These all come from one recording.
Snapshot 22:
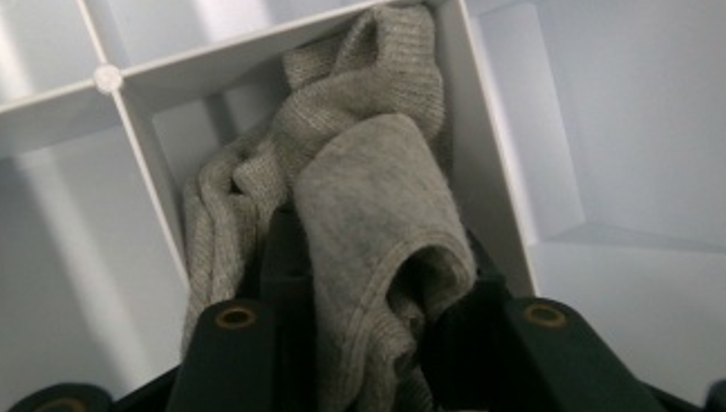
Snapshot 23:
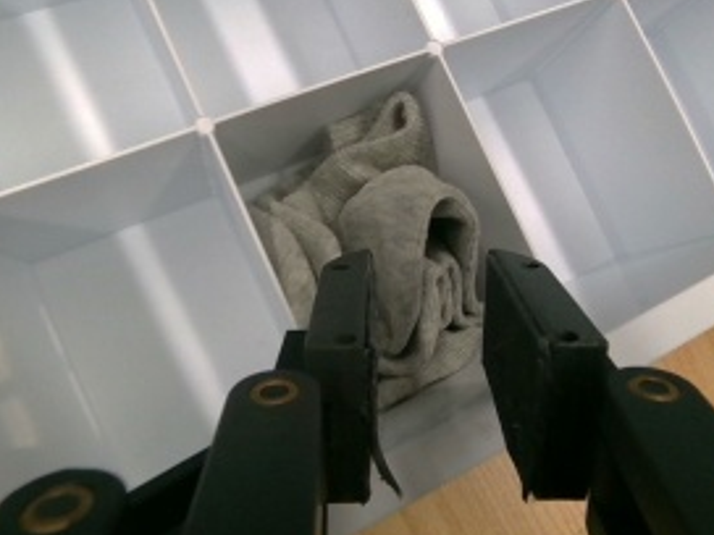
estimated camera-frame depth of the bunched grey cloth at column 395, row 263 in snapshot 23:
0.109 meters
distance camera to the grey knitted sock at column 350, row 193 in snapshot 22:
0.073 meters
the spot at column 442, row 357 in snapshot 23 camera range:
0.115 meters
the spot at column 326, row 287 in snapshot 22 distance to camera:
0.070 meters
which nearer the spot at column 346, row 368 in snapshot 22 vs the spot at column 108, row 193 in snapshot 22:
the spot at column 346, row 368 in snapshot 22
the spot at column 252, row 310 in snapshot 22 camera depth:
0.068 meters
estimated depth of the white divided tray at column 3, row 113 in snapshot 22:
0.064 meters
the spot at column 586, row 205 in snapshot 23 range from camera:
0.197 meters
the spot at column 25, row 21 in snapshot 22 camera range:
0.106 meters
